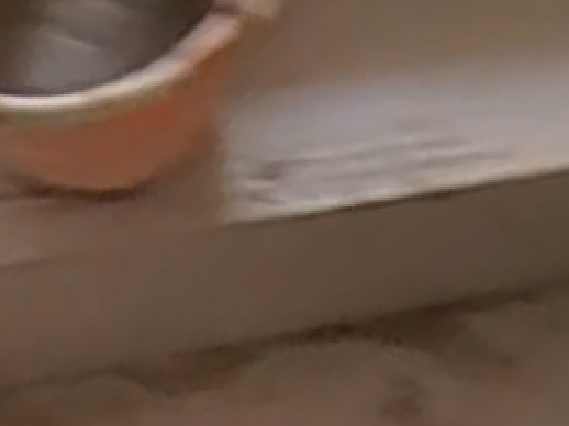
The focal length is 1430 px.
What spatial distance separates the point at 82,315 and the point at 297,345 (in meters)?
0.166

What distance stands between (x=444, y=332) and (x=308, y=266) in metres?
0.132

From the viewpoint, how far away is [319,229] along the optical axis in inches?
42.13

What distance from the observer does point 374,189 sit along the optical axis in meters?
0.963

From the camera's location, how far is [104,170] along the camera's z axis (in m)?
0.987

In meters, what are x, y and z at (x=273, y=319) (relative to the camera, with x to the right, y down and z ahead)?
(-0.008, 0.082, 1.111)

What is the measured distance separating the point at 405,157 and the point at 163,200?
0.175 metres

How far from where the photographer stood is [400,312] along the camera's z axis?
113.3 centimetres

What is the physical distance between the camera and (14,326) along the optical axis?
3.486ft

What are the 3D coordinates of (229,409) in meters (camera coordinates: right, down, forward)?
(-0.040, 0.145, 1.079)

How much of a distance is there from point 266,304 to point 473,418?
19.4 cm

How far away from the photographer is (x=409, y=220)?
1.096 m

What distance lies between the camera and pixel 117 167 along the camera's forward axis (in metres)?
0.988

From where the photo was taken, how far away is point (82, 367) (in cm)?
109.5

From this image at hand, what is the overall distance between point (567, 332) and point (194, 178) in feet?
1.167

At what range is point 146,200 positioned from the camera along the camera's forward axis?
3.348 ft

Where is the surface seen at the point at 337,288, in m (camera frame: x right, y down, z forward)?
(0.041, 0.058, 1.107)

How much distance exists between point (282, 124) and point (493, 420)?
0.998 feet
